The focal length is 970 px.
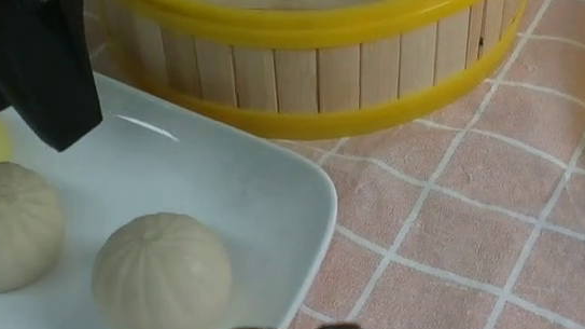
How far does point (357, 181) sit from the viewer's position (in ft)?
1.40

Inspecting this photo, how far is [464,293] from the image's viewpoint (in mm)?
385

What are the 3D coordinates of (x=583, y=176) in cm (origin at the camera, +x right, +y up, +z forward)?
(12.5, -0.5, 42.6)

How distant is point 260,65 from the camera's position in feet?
1.39

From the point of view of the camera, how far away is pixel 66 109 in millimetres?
324

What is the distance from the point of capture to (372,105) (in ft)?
1.45

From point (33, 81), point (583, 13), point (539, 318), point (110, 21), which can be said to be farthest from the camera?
point (583, 13)

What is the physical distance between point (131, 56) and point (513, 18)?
0.18m

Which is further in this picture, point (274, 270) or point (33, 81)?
point (274, 270)

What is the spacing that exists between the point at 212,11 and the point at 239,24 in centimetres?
1.3

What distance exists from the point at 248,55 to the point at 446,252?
11.8 cm

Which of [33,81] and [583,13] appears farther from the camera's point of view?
[583,13]

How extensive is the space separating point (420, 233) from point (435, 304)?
0.04 m

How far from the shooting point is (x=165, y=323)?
0.35 m

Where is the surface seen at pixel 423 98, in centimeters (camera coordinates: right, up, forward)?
(6.0, 3.0, 45.0)

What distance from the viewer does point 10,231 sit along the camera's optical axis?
0.37 meters

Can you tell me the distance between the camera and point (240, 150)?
0.42 meters

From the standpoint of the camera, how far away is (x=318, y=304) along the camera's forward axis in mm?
386

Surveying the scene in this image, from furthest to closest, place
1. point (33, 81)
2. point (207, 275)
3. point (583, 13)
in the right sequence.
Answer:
point (583, 13) > point (207, 275) > point (33, 81)

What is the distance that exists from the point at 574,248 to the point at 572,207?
0.075 ft

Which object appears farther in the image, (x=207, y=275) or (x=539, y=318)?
(x=539, y=318)

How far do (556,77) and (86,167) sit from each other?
22.4 cm

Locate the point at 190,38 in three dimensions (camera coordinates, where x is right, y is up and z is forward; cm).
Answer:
(-4.5, 5.5, 42.6)
